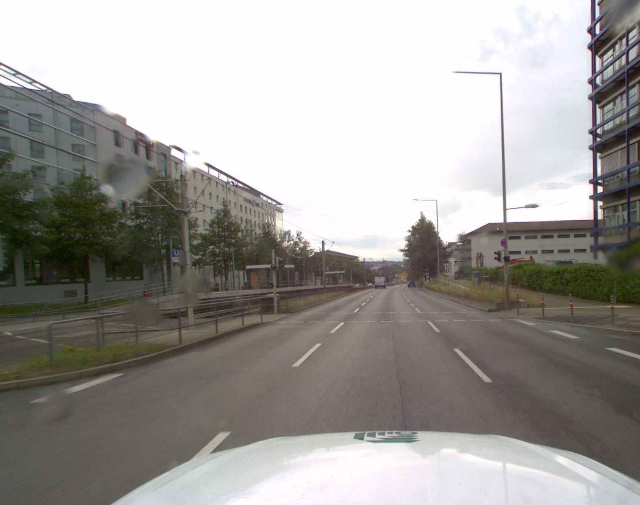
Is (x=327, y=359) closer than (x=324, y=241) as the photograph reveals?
Yes

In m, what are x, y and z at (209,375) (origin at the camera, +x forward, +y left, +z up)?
(6.83, 1.78, -2.06)

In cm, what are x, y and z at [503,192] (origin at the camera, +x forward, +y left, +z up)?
(1800, -890, 287)

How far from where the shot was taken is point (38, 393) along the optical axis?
644cm

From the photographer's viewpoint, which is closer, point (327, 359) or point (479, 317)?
point (327, 359)

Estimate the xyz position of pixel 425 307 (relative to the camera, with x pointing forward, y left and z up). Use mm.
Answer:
(21742, -6159, -3131)

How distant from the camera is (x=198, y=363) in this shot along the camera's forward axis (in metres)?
7.99

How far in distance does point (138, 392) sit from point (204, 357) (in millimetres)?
2380

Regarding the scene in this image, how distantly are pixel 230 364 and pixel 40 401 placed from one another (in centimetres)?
278

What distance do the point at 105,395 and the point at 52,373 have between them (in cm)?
182

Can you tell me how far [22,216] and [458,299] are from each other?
30.7m

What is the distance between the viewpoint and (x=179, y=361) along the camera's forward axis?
323 inches

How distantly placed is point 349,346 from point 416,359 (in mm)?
2179

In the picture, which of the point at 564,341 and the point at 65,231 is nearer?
the point at 564,341

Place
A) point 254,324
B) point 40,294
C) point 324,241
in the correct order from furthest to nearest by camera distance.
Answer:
point 324,241 → point 40,294 → point 254,324

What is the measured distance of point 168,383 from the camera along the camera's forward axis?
6.47 meters

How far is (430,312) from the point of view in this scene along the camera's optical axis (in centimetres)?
1810

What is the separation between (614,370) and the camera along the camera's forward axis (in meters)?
5.73

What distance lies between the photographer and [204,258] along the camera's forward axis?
6215cm

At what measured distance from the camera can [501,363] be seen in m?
6.59

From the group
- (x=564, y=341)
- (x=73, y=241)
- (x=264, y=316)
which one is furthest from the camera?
(x=73, y=241)

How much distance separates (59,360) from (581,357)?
967cm

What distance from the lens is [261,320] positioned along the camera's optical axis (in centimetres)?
1649
